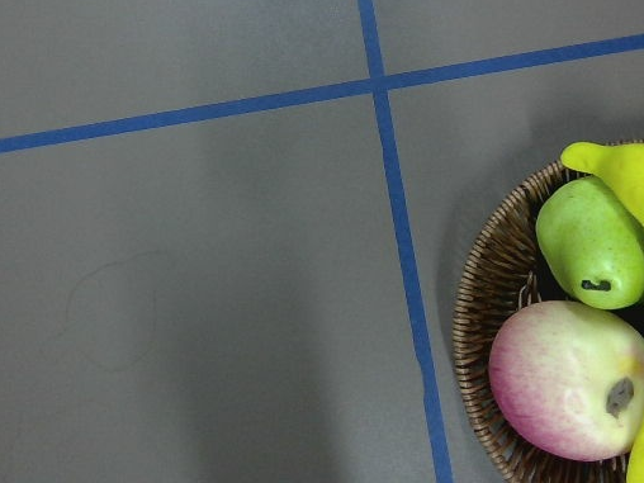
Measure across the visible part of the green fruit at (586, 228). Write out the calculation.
True size ≈ 7.1 cm
Edge pixels: (565, 185), (625, 305)
Apparent size = √((625 − 565)² + (305 − 185)²) = 134 px
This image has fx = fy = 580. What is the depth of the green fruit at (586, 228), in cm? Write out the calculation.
Distance = focal length × true size ÷ apparent size = 580 × 7.1 ÷ 134 = 30.7 cm
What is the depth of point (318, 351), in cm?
37.7
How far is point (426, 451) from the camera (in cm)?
36.5
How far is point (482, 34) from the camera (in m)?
0.40
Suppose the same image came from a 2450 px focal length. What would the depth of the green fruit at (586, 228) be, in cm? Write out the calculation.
Distance = focal length × true size ÷ apparent size = 2450 × 7.1 ÷ 134 = 129.8 cm
